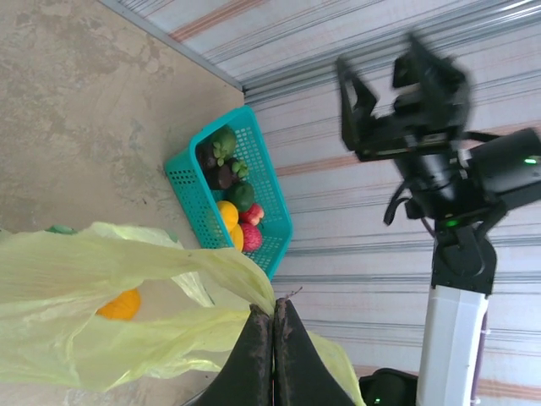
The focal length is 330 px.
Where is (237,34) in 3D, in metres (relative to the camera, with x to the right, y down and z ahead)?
(-0.065, -0.373, 0.734)

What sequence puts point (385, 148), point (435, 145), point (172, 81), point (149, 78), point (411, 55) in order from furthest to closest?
1. point (172, 81)
2. point (149, 78)
3. point (385, 148)
4. point (435, 145)
5. point (411, 55)

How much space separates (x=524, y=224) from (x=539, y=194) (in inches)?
17.53

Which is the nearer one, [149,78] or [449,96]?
[449,96]

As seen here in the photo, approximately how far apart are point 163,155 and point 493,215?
1.753 feet

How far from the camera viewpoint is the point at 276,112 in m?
0.94

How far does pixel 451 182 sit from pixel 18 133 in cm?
51.5

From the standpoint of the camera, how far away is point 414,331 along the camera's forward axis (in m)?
0.75

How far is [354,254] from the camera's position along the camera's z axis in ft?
2.71

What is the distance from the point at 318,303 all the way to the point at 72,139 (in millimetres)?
672

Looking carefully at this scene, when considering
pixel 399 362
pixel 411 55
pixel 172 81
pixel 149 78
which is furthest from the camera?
pixel 399 362

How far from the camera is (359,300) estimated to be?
814 millimetres

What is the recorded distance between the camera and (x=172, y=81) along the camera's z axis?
0.68m

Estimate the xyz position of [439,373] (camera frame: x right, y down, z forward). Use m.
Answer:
(0.197, 0.197, 0.372)

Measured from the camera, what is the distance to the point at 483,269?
354 mm

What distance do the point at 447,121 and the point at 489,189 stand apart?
11.1 centimetres

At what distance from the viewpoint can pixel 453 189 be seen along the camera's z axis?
0.34 m

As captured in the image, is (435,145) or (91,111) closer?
(435,145)

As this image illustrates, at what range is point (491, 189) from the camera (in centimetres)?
32.8

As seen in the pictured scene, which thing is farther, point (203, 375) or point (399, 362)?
point (399, 362)

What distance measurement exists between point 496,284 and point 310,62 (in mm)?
678

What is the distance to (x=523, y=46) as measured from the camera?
2.236ft

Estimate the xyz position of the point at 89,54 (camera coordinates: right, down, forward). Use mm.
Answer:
(-280, -230, 513)
